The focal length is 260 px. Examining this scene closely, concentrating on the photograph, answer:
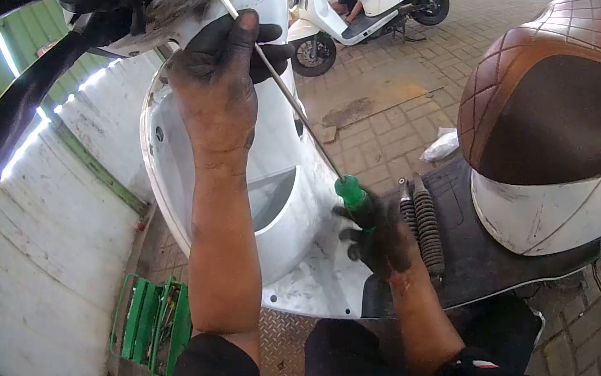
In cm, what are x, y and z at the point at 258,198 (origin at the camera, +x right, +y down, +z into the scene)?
(-6.7, 1.7, 40.6)

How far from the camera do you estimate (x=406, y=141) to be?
1248 millimetres

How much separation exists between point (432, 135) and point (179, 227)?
1.271 m

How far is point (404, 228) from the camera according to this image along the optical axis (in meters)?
0.309

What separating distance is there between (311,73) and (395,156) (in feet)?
4.963

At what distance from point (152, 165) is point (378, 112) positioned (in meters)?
1.564

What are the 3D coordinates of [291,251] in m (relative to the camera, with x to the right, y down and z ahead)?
(-0.014, 0.098, 0.382)

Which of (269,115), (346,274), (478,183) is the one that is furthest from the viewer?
(346,274)

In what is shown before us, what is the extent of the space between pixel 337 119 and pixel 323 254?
1342mm

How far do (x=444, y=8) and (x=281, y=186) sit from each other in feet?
9.045

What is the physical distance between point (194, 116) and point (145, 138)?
0.239 feet

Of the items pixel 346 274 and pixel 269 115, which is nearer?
pixel 269 115

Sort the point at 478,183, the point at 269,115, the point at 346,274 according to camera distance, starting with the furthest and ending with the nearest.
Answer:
1. the point at 346,274
2. the point at 478,183
3. the point at 269,115

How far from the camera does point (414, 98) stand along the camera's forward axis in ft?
4.776

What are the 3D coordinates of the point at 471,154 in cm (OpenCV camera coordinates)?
(27.4, -5.1, 33.8)

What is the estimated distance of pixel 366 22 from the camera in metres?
1.873

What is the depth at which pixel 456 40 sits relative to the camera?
1.632 m

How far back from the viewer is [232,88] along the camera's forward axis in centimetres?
17.0

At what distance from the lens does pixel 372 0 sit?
5.630 ft

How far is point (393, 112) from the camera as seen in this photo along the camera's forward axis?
145.8 centimetres

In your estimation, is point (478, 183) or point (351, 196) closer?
point (351, 196)

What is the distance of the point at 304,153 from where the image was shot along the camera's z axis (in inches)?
14.88

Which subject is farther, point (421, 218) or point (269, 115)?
point (421, 218)
